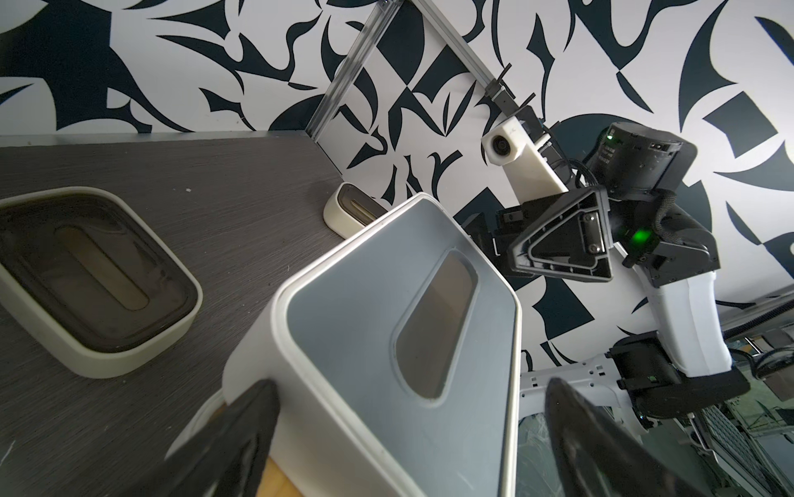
1. How far is it, along the gripper's heading, from the fingertips to the dark lid at pixel x=78, y=254 (mm)?
197 mm
2. L/R offset to the dark lid at pixel x=78, y=254 from the tips (mm)?
left by 350 mm
